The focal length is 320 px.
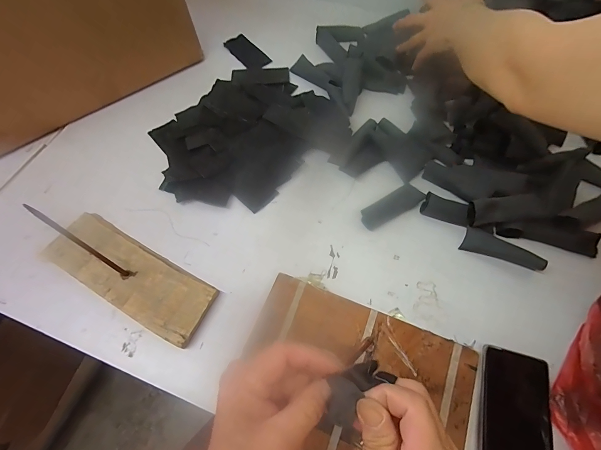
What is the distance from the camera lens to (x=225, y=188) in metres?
0.52

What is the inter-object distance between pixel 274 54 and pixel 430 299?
594 millimetres

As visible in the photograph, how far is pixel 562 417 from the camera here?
0.35m

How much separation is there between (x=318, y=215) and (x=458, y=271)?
0.22 meters

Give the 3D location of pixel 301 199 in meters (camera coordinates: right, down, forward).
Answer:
(0.002, -0.042, 0.512)

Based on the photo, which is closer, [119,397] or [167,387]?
[167,387]

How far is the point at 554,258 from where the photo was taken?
450 millimetres

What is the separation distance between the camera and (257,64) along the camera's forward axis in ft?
2.21

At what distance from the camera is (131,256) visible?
458 mm

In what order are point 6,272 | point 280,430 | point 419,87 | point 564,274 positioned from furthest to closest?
point 419,87
point 6,272
point 564,274
point 280,430

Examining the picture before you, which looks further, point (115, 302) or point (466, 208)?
point (466, 208)

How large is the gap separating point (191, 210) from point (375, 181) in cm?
30.2

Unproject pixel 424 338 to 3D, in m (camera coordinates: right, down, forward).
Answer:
(0.158, 0.145, 0.404)

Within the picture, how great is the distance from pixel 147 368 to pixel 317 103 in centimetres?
50.9

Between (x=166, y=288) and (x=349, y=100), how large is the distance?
17.44 inches

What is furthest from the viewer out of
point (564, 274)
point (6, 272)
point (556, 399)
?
point (6, 272)

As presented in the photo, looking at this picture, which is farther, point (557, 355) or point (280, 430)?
point (557, 355)

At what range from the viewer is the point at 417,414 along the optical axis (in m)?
0.18

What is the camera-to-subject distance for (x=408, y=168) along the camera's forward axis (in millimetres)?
525

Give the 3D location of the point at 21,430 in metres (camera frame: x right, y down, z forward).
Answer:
(-0.769, 0.568, 0.877)

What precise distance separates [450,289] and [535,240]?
0.511 feet

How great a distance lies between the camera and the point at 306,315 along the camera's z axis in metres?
0.42

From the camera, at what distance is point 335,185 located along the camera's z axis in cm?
52.1
